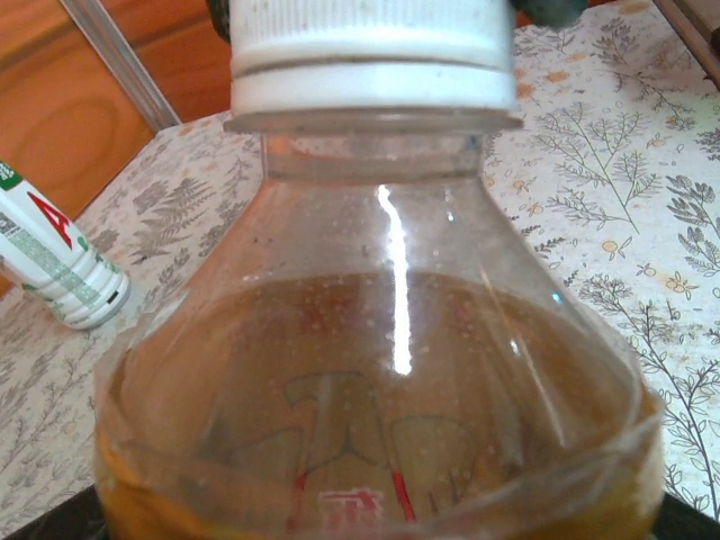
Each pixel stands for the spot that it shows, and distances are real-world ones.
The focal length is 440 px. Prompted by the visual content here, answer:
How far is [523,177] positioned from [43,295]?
0.391m

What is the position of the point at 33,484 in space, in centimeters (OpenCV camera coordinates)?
(-21.4, 14.1, 28.4)

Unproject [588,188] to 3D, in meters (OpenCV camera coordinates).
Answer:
(0.155, -0.055, 0.296)

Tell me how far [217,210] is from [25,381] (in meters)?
0.226

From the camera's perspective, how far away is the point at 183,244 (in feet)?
1.429

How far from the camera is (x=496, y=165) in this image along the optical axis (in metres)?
0.349

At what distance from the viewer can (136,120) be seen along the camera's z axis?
0.750 meters

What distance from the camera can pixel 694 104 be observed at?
0.319m

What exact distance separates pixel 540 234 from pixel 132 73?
2.362ft

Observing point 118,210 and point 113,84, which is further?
point 113,84

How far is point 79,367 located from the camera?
13.98 inches

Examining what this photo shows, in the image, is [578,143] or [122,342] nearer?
[578,143]

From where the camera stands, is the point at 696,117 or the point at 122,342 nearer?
the point at 696,117

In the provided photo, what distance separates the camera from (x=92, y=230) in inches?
21.41

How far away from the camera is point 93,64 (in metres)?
0.681

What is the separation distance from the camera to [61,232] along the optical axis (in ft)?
1.148

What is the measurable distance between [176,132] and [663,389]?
2.349 feet
